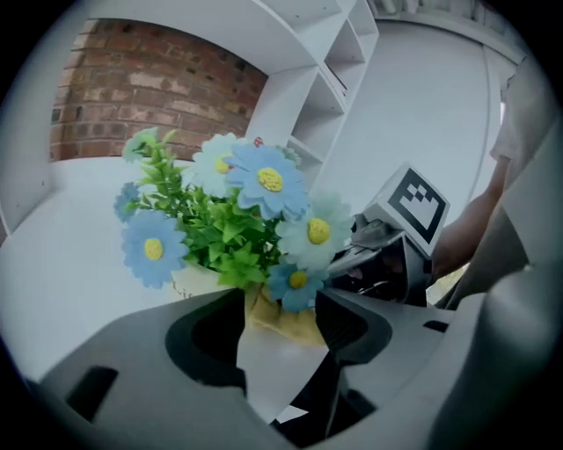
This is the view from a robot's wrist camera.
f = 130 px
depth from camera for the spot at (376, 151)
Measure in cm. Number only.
44.6
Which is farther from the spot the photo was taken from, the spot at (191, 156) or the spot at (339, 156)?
spot at (339, 156)
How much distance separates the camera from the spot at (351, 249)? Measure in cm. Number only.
13.9
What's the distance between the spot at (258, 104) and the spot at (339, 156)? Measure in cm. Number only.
41.1
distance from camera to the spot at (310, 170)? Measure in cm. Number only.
60.4
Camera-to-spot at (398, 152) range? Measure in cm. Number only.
41.5
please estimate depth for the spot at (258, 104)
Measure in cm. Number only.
41.4
